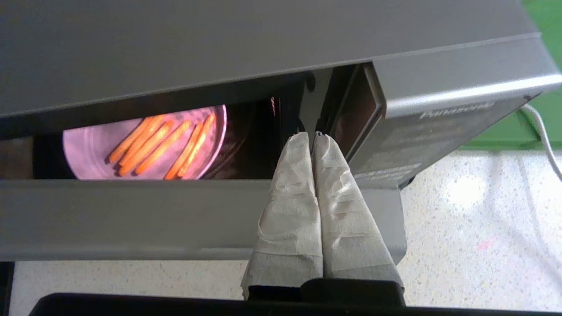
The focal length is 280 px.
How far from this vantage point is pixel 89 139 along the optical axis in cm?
36.2

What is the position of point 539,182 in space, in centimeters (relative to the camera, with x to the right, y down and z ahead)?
(38.7, 3.7, 42.2)

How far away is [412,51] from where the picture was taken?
0.148 meters

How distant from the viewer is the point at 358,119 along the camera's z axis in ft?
0.574

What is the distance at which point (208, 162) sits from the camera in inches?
14.23

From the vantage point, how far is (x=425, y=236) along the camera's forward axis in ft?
1.283

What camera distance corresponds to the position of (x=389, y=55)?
14.7 cm

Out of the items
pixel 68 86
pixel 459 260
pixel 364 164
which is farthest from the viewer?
pixel 459 260

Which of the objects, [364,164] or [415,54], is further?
[364,164]

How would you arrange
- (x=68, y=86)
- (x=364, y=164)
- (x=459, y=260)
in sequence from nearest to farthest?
1. (x=68, y=86)
2. (x=364, y=164)
3. (x=459, y=260)

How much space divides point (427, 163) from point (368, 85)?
151 mm

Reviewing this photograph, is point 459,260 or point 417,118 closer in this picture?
point 417,118

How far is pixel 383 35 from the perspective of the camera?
0.152 m

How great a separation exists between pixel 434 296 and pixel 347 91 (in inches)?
13.00

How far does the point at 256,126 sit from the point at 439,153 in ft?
0.745

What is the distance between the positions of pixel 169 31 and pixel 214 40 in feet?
0.089

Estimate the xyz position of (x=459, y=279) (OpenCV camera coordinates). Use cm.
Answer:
(23.7, 16.2, 37.3)

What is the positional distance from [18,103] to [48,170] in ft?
0.887

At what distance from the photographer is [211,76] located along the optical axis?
147 mm

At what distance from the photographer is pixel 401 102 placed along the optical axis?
142 millimetres

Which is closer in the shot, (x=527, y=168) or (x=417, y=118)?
(x=417, y=118)

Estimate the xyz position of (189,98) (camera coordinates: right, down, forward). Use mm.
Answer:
(-52, -33, 157)

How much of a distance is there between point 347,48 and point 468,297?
15.18 inches
